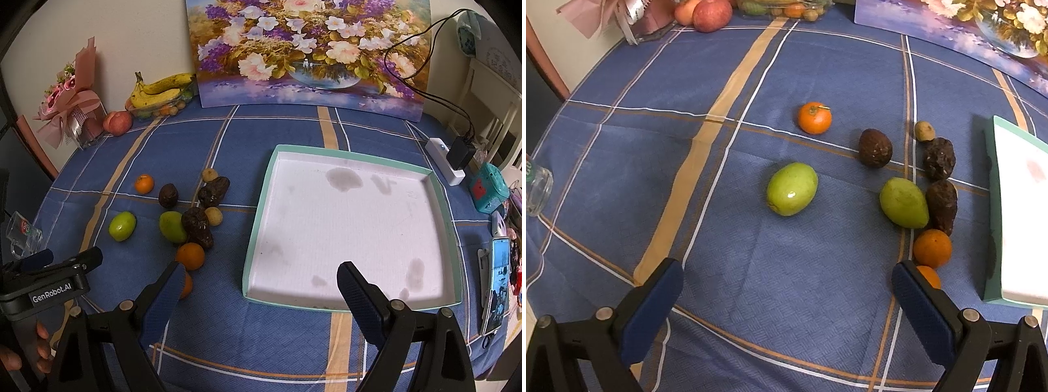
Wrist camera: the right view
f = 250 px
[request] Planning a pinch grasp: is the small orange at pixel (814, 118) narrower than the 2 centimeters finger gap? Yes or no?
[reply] No
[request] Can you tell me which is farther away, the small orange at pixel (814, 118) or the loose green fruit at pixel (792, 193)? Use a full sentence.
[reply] Seen from the camera, of the small orange at pixel (814, 118) and the loose green fruit at pixel (792, 193) the further one is the small orange.
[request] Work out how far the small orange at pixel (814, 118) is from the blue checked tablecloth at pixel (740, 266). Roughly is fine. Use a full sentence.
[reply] The small orange at pixel (814, 118) and the blue checked tablecloth at pixel (740, 266) are 16 centimeters apart.
